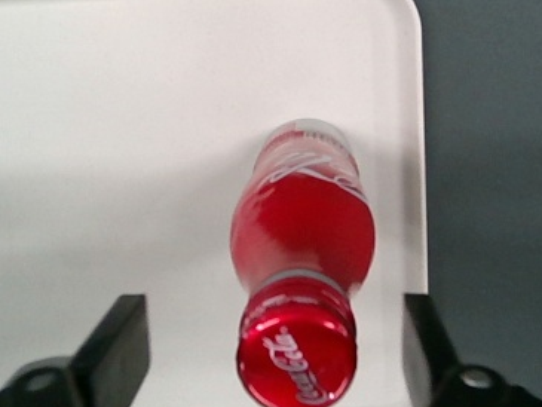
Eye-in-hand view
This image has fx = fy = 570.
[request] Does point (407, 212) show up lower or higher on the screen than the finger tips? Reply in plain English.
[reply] Point (407, 212) is higher in the 2D image.
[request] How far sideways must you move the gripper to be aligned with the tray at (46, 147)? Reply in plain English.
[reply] Estimate: 5.2 inches left.
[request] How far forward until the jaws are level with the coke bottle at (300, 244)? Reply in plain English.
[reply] 0.7 inches forward.
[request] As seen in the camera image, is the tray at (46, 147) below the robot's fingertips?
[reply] No.
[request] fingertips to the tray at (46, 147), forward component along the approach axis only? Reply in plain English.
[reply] Roughly 6.3 inches ahead of the tips.
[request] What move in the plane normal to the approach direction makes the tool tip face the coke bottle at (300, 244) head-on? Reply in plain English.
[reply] Approximately 0.3 inches right and 0.6 inches up.
